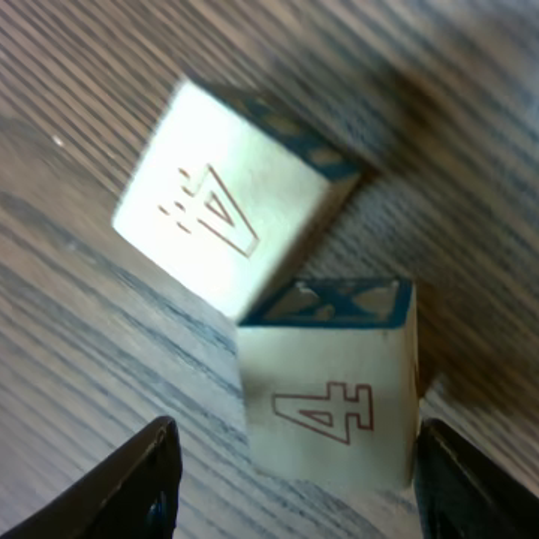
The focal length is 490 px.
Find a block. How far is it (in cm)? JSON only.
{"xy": [241, 184], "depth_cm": 7.7}
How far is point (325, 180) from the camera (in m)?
0.074
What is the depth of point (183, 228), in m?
0.082
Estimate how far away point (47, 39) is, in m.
0.114
